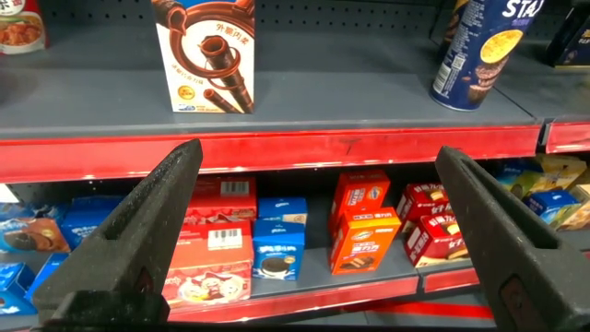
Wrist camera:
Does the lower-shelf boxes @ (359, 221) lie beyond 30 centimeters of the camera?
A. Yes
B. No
A
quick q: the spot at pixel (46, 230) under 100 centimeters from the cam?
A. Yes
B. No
A
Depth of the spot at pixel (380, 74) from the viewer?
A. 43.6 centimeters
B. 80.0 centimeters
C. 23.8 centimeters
A
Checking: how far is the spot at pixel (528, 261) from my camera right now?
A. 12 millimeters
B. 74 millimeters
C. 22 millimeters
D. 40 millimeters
B
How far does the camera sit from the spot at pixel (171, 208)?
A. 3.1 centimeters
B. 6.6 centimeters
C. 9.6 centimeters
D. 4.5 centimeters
C
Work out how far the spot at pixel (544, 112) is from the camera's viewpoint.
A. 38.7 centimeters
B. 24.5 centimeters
A
